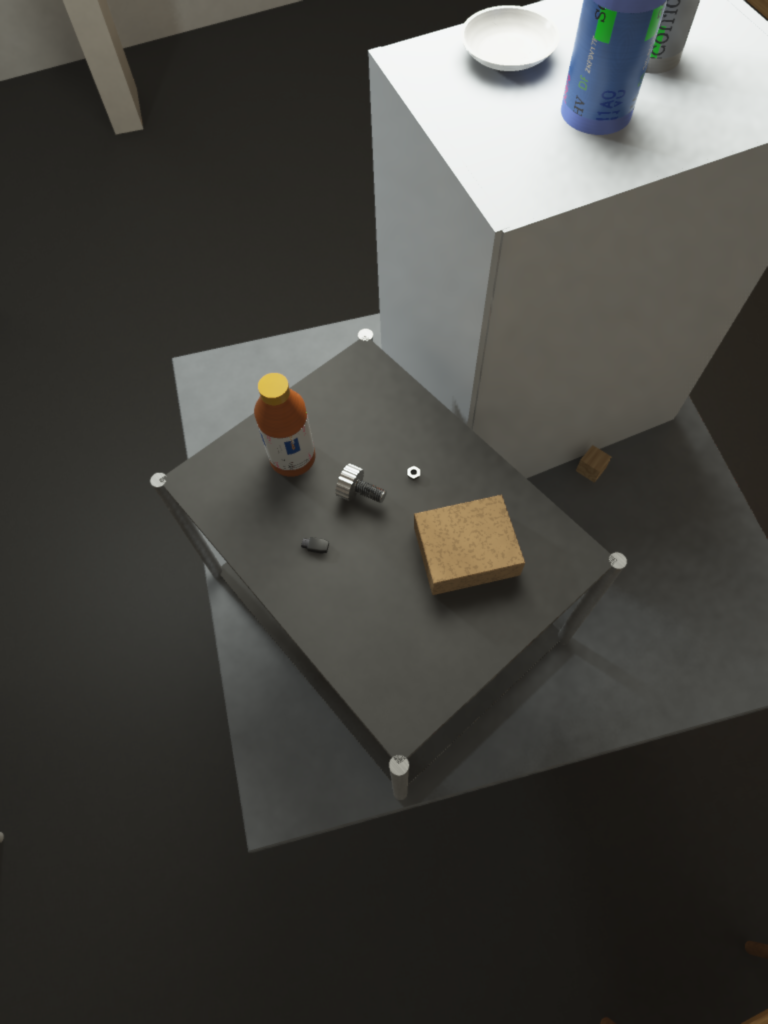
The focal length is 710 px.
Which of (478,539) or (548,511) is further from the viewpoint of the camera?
(548,511)

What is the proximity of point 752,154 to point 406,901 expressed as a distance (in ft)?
5.425

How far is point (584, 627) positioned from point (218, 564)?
0.540m

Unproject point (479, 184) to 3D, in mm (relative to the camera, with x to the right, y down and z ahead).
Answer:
(89, -306, 666)

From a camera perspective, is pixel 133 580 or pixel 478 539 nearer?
pixel 478 539

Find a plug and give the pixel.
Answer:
(315, 545)

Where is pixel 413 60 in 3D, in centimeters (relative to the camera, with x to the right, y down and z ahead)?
(3.1, -47.5, 75.1)

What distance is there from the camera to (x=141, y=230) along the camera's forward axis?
8.886ft

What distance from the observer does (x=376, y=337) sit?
4.183 feet

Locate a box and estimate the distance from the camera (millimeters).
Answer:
(468, 544), 733 millimeters

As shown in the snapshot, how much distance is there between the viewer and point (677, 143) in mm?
684

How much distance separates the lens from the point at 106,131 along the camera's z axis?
2968 mm

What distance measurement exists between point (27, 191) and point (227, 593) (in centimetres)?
252.5

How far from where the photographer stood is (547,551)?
0.766m

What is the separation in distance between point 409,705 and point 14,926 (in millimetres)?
1565

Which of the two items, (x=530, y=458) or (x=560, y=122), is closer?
(x=560, y=122)

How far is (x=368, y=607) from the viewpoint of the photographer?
743mm

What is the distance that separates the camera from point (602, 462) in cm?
111.1

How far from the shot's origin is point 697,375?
1.073 meters
